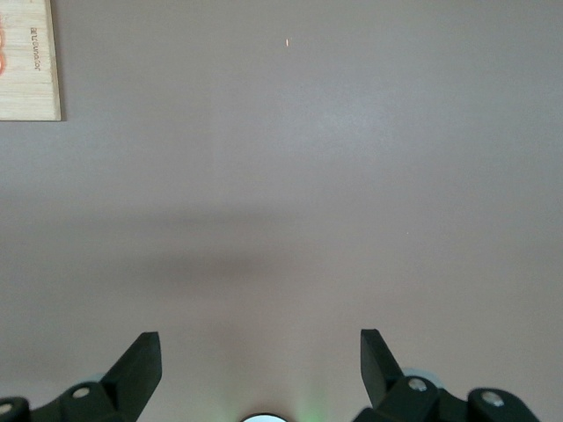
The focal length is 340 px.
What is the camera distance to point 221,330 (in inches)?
27.05

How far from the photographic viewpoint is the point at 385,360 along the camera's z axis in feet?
0.394

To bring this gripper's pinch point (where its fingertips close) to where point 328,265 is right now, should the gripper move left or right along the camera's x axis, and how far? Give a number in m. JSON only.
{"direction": "right", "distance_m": 0.098}

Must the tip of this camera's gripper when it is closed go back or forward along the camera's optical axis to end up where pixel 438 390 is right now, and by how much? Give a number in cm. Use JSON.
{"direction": "back", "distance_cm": 5.9}

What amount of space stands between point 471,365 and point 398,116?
52.8 cm

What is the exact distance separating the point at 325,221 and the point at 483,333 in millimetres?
400

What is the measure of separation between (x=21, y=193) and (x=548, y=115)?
991 mm

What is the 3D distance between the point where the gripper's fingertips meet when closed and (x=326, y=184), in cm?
49.4

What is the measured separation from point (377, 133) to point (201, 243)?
38.9 centimetres

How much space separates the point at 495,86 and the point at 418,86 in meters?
0.139

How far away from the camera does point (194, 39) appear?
1.951 feet

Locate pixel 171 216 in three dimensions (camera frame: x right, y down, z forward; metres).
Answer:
(-0.213, 0.008, 0.649)

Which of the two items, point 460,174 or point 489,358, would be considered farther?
point 489,358

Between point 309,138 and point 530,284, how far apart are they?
523 millimetres

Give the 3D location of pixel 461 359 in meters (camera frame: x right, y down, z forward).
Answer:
(0.365, 0.302, 0.693)

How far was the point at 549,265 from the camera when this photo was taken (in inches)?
25.89

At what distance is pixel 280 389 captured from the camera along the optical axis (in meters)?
0.708

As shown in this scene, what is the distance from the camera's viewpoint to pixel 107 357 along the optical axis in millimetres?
700

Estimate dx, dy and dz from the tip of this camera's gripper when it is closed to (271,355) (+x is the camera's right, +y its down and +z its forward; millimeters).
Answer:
(-14, 234, 532)

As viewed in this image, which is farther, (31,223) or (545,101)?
(31,223)

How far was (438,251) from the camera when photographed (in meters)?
0.655

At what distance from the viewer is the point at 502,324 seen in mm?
680

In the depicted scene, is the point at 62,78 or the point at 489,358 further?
the point at 489,358

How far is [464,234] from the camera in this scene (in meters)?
0.649

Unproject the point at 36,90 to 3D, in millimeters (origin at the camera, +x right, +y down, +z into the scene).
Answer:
(-437, -217, 596)
